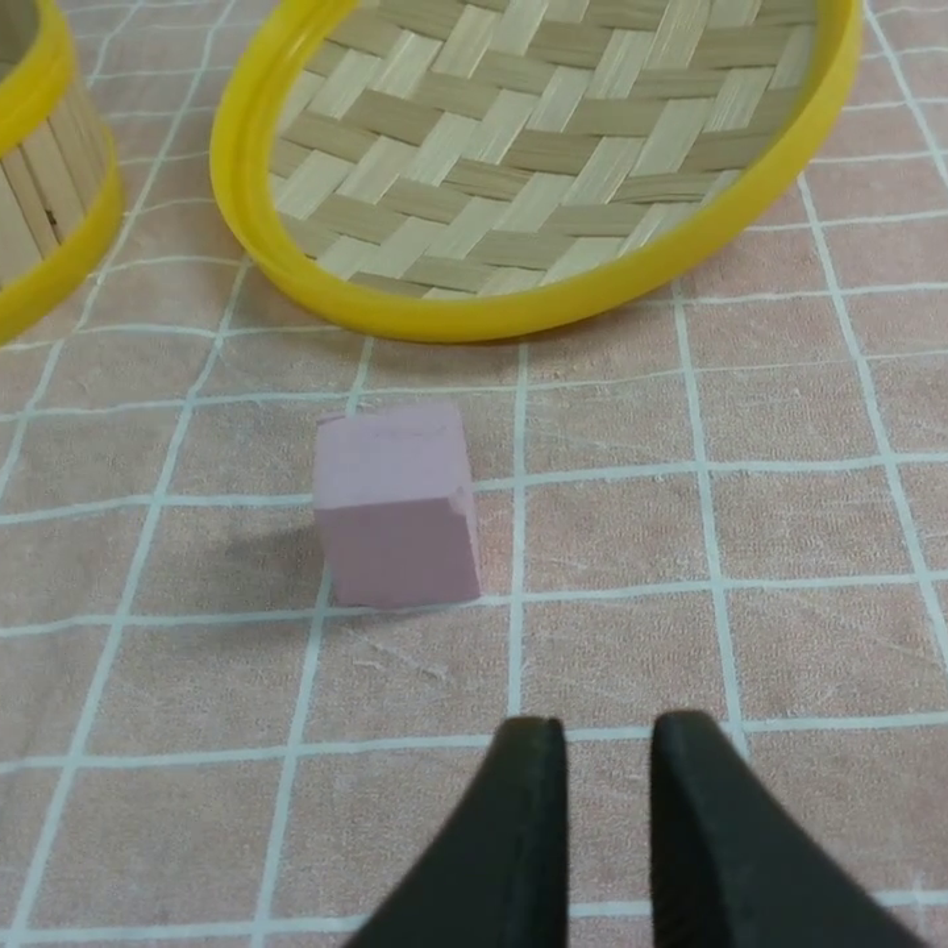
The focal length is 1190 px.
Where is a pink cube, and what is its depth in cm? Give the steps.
Position in the image: (390, 469)
Opposite edges: (384, 411), (405, 606)
Apparent size = √((405 − 384)² + (606 − 411)²) = 196 px
Actual size ≈ 4.7 cm
Distance = focal length × actual size / apparent size = 1190 × 4.7 / 196 = 28.5 cm
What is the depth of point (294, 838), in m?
0.246
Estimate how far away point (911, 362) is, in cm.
33.9
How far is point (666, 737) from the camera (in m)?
0.108
